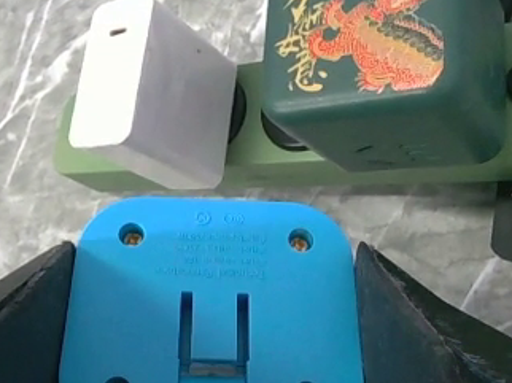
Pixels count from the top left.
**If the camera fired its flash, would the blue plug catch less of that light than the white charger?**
no

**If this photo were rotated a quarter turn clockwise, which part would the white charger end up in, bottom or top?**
top

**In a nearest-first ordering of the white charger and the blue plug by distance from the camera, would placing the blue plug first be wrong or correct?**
correct

